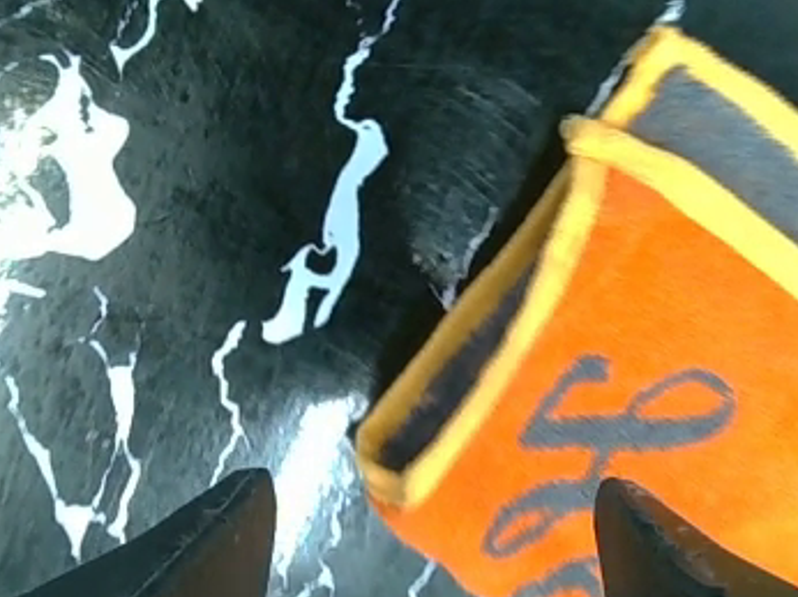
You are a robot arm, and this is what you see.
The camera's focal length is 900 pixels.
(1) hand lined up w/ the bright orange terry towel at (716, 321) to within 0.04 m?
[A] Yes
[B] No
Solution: B
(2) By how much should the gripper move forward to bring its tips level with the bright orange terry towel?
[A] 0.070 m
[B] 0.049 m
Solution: A
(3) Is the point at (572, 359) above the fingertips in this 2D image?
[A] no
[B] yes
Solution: B
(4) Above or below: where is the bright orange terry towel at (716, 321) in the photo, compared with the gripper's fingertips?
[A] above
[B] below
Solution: A
